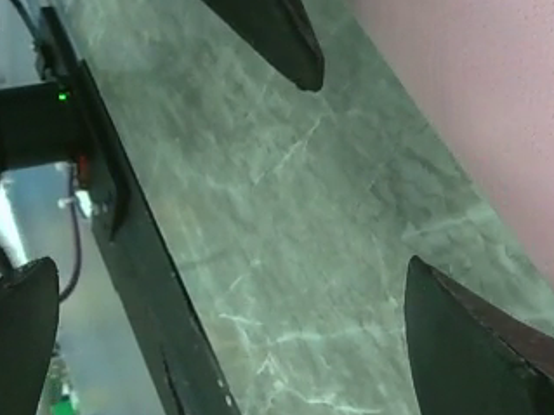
Q: Is the spot at pixel 501,325 more than 200 millimetres from where the picture was taken? Reply YES or NO.
A: NO
Q: Which object, the spot at pixel 445,346 or the spot at pixel 70,72, has more distance to the camera?
A: the spot at pixel 70,72
Q: Report the depth value at the spot at pixel 252,216. (Unit: millimetres) A rough figure will do. Spell it out.
A: three hundred eight millimetres
Q: What distance is there between the spot at pixel 445,346 and the spot at pixel 252,216? (Unit: millimetres) A rough figure will do. Spell it out.
A: one hundred ninety-four millimetres
Q: farther from camera: the spot at pixel 145,214 or the spot at pixel 266,283?
A: the spot at pixel 145,214
Q: Depth of the spot at pixel 18,21 from the viewer? (Unit: millimetres) A rough figure will do. Spell it out.
A: six hundred twenty-one millimetres
Q: Please compute the straight-line distance between the spot at pixel 70,72 and the spot at pixel 266,283. (Unit: millimetres) A rough figure will do. Spell it out.
A: two hundred eighty-nine millimetres
